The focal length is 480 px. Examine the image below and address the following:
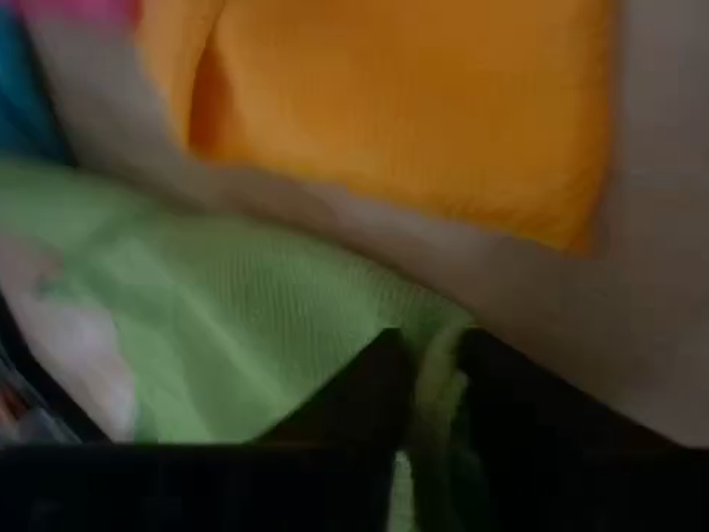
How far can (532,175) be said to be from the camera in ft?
0.28

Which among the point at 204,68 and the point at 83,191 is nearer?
the point at 204,68

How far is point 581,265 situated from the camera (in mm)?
91

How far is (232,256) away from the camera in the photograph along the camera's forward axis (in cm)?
15.9

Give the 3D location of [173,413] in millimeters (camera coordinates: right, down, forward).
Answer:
(-91, 75, 251)

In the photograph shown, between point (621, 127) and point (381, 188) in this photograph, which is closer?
point (621, 127)

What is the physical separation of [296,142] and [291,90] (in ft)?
0.04

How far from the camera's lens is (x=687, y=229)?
75 millimetres

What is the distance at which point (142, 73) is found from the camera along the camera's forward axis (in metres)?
0.17

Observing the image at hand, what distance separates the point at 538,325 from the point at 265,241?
0.284ft

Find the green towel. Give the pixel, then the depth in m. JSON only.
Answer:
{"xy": [241, 319], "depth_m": 0.157}

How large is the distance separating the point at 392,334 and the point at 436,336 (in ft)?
0.06

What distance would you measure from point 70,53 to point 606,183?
0.672 feet

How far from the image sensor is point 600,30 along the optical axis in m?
0.07

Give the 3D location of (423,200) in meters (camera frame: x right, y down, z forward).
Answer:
(0.015, -0.014, 0.101)

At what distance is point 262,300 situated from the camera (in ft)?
0.50

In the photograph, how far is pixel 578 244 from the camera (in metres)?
0.09

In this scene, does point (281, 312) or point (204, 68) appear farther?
point (281, 312)
